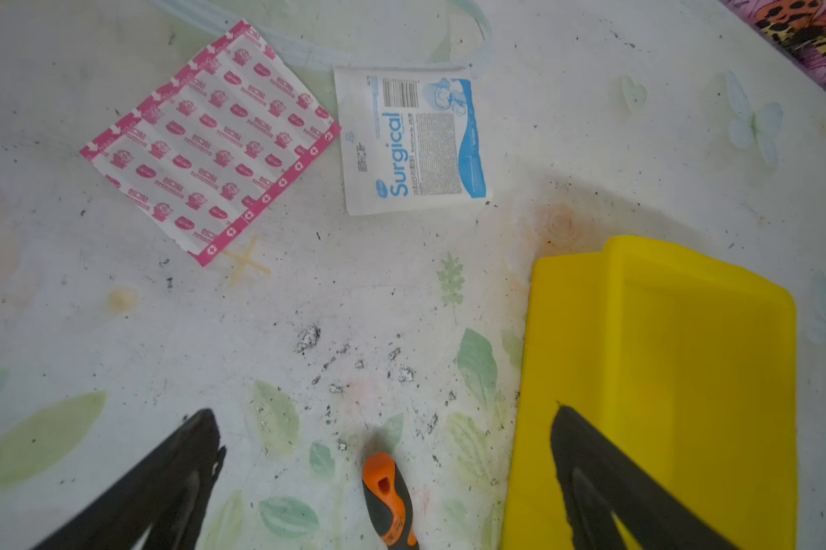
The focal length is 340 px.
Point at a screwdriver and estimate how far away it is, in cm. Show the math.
Location: (384, 485)
Endpoints: (367, 507), (410, 498)
Apparent size = √((410 - 367)² + (507 - 498)²) = 44 px
Actual size ≈ 2.5 cm
Distance from the camera = focal length · actual size / apparent size = 340 · 2.5 / 44 = 19.3 cm
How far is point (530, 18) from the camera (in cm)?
29.8
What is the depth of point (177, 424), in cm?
18.6
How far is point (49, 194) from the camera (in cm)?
17.8
